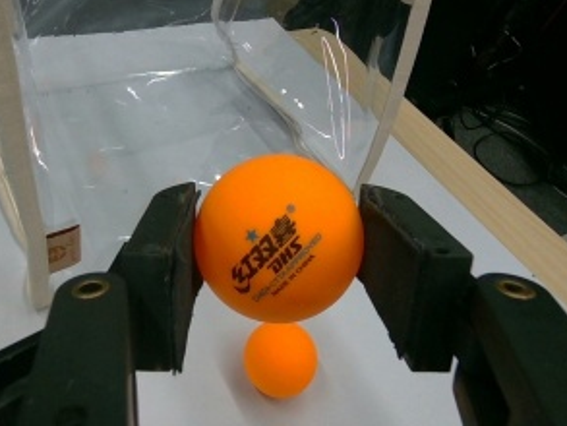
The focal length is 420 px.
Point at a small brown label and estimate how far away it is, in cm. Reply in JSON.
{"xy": [64, 239], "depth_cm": 20.9}
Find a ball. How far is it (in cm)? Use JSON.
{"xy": [279, 349], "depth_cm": 21.5}
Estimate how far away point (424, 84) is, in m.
1.545
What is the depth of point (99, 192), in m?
0.301
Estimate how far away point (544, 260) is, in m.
0.369
